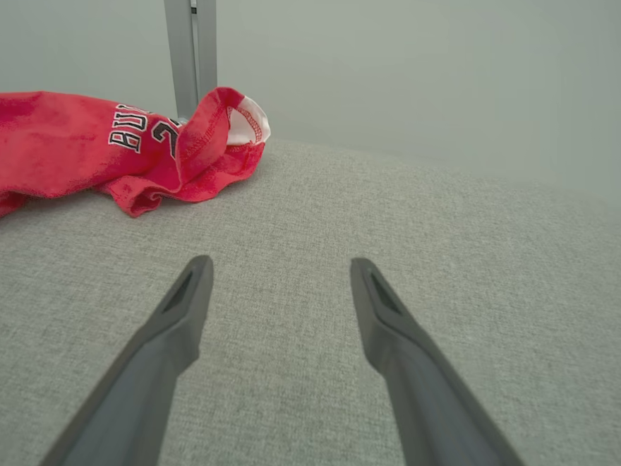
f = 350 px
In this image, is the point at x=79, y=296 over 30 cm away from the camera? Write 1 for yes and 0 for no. 0
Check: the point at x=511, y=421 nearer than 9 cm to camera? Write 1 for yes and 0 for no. 0
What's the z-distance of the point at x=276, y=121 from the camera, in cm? The camera is 60.8 cm from the point at x=276, y=121.
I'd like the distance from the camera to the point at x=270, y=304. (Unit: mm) Somewhere near 169 mm.
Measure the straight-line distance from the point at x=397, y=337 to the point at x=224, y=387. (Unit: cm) My estimate is 8.7 cm.
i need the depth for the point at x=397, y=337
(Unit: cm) About 8.0 cm from the camera.
